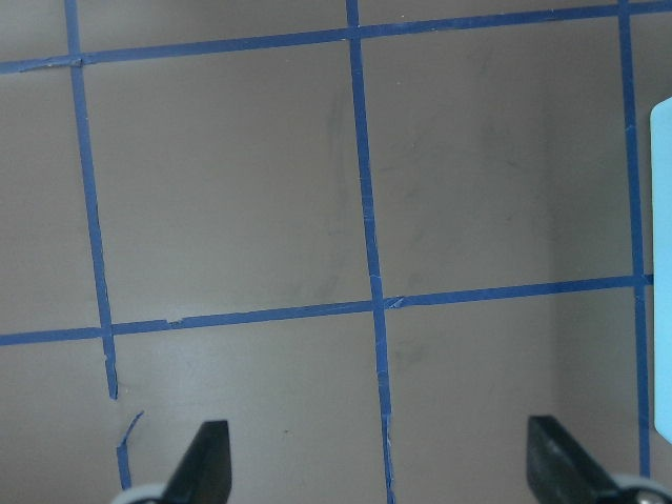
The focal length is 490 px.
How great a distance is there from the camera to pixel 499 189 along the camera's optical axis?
42.9cm

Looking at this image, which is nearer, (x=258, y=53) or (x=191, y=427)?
(x=258, y=53)

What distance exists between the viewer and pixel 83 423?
17.64 inches

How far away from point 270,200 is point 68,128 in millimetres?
186

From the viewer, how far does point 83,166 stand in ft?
1.404

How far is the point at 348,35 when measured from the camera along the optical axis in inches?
16.44

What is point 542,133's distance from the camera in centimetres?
42.5

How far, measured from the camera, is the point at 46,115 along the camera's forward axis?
425mm

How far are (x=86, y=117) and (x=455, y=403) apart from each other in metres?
0.416

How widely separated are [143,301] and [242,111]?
191 mm

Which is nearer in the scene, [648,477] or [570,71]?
[570,71]

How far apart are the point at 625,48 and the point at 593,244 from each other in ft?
0.567

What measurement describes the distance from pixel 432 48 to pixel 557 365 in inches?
12.01

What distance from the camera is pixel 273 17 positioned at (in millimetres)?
416

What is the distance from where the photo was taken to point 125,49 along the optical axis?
419mm

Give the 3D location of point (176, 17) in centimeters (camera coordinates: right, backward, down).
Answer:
(-13.7, -41.7, -20.1)

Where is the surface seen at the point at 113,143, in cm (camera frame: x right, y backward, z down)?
(-19.5, -42.6, -9.5)

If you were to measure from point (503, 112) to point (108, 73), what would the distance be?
344 millimetres

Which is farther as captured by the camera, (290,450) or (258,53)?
(290,450)

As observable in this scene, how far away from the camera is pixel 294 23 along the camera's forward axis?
41.7 cm

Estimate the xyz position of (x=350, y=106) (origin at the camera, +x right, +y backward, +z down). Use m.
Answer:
(0.013, -0.423, -0.127)
